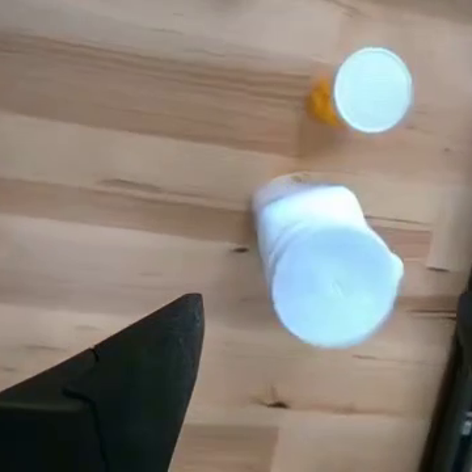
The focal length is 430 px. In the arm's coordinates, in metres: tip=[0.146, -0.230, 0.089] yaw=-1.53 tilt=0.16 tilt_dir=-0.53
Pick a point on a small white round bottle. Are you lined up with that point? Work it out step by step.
Small white round bottle: at (327, 268)
Spot straight below the gripper: (328, 287)
Error right in the image ≈ 0.000 m
Error up in the image ≈ 0.006 m
Image right, in the arm's axes = (cos(yaw), sin(yaw)) = (cos(-1.53), sin(-1.53)) = (0.041, -0.999)
Image up, in the arm's axes = (-sin(yaw), cos(yaw)) = (0.999, 0.041)
Move = error right · image right + error up · image up = 0.000 · (0.041, -0.999) + 0.006 · (0.999, 0.041) = (0.006, 0.000) m
Goal = tip + move = (0.146, -0.230) + (0.006, 0.000) = (0.152, -0.230) m
Distance to move = √(0.006² + 0.000²) = 0.006 m
Lined up (within 0.02 m)? 0.006 < 0.02, so yes
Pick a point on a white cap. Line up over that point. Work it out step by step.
White cap: at (365, 92)
Spot straight below the gripper: (328, 287)
Error right in the image ≈ 0.015 m
Error up in the image ≈ 0.057 m
Image right, in the arm's axes = (cos(yaw), sin(yaw)) = (cos(-1.53), sin(-1.53)) = (0.041, -0.999)
Image up, in the arm's axes = (-sin(yaw), cos(yaw)) = (0.999, 0.041)
Move = error right · image right + error up · image up = 0.015 · (0.041, -0.999) + 0.057 · (0.999, 0.041) = (0.058, -0.013) m
Goal = tip + move = (0.146, -0.230) + (0.058, -0.013) = (0.204, -0.243) m
Distance to move = √(0.058² + (-0.013)²) = 0.059 m
Lined up already (within 0.02 m)? 0.059 ≥ 0.02, so no
